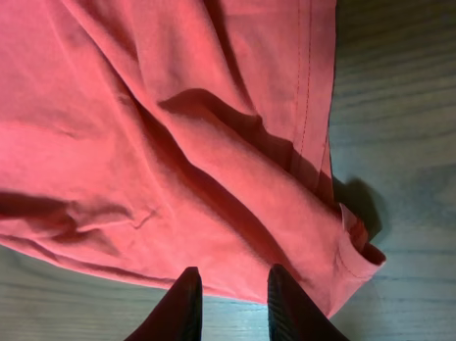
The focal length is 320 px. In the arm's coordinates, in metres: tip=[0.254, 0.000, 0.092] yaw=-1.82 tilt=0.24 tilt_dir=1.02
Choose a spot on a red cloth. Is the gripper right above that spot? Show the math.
Red cloth: at (125, 143)
Spot straight below the gripper: (271, 179)
Error right in the image ≈ -0.100 m
Error up in the image ≈ 0.011 m
Image right, in the arm's axes = (cos(yaw), sin(yaw)) = (cos(-1.82), sin(-1.82)) = (-0.247, -0.969)
Image up, in the arm's axes = (-sin(yaw), cos(yaw)) = (0.969, -0.247)
Move = error right * image right + error up * image up = -0.100 * (-0.247, -0.969) + 0.011 * (0.969, -0.247) = (0.035, 0.094) m
Target = tip + move = (0.254, 0.000) + (0.035, 0.094) = (0.289, 0.094) m
Distance to move = sqrt(0.035^2 + 0.094^2) = 0.100 m
Lined up (within 0.02 m)? 0.100 >= 0.02, so no
